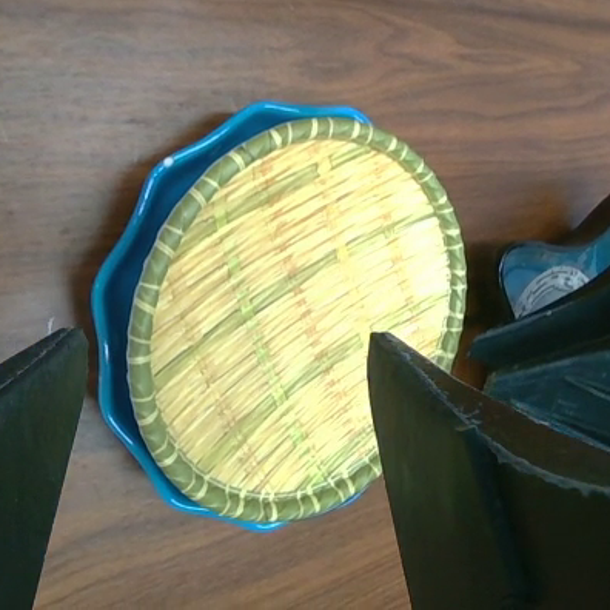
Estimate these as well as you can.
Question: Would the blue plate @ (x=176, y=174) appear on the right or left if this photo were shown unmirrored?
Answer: Left.

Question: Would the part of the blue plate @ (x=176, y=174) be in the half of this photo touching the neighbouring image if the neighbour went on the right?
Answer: No.

